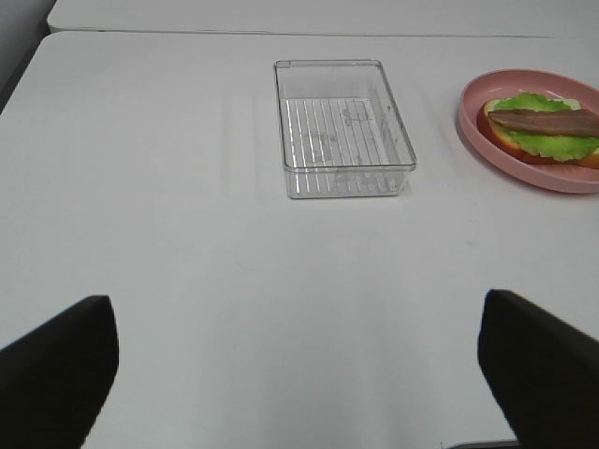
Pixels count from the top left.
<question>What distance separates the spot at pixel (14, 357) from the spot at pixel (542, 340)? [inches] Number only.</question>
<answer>4.0</answer>
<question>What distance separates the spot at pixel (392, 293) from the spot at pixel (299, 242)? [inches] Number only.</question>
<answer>3.8</answer>
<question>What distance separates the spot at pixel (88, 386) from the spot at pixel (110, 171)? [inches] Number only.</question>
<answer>16.5</answer>
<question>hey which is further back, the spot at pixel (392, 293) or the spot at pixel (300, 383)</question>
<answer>spot at pixel (392, 293)</answer>
